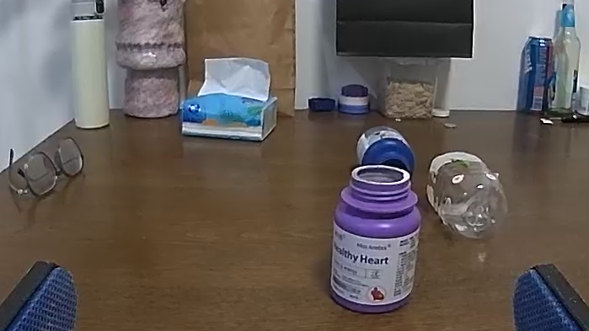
- the purple jar @ (x=373, y=258) width estimate: 5.9cm
- depth to the purple jar @ (x=373, y=258): 34.5cm
